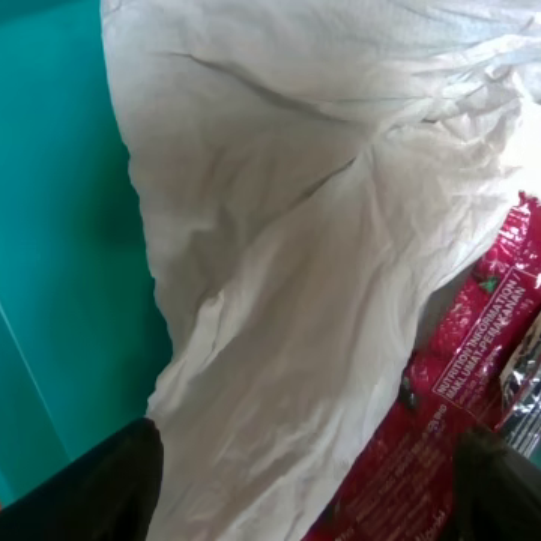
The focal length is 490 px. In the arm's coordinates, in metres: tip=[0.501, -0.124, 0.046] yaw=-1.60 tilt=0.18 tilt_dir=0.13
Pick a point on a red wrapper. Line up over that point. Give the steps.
Red wrapper: pixel (389, 504)
Spot straight below the gripper: (305, 443)
Gap right in the picture ≈ 0.020 m
Gap up in the picture ≈ -0.030 m
Picture right, in the arm's axes = (cos(yaw), sin(yaw)) = (cos(-1.60), sin(-1.60)) = (-0.029, -1.000)
Picture up, in the arm's axes = (-sin(yaw), cos(yaw)) = (1.000, -0.029)
Move = gap right · picture right + gap up · picture up = 0.020 · (-0.029, -1.000) + (-0.030) · (1.000, -0.029) = (-0.031, -0.019) m
Goal = tip + move = (0.501, -0.124) + (-0.031, -0.019) = (0.470, -0.143) m
Distance to move = √((-0.031)² + (-0.019)²) = 0.036 m
Lined up already (within 0.02 m)? 0.036 ≥ 0.02, so no
